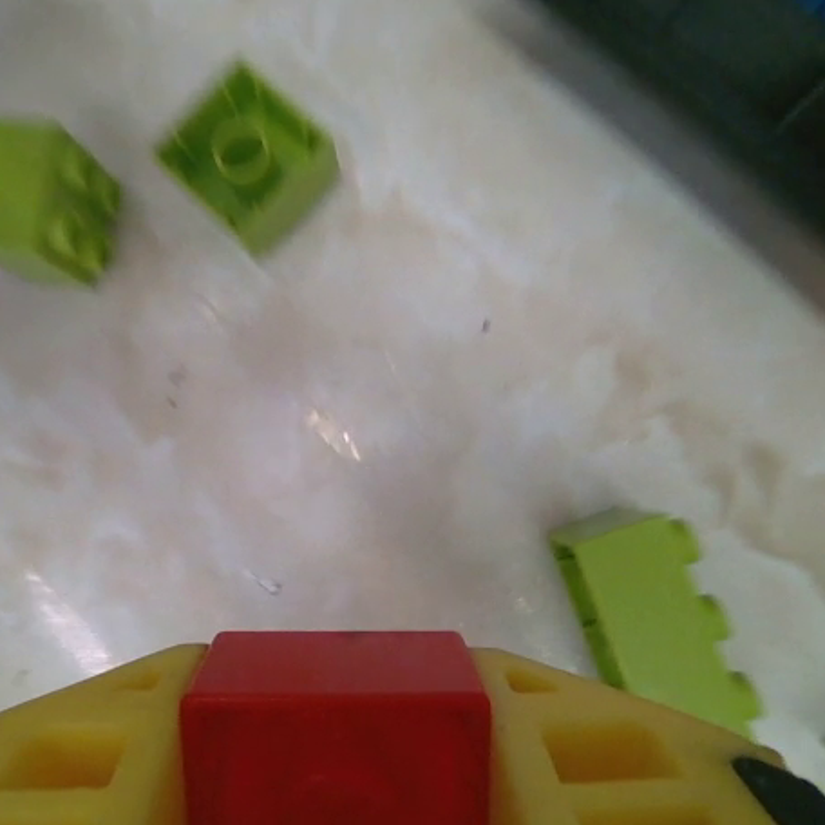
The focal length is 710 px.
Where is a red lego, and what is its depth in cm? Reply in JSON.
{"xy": [319, 735], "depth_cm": 6.8}
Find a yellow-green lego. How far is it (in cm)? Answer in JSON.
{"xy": [42, 214], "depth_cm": 16.1}
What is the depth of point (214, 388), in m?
0.184
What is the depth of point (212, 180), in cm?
17.3
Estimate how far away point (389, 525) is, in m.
0.175
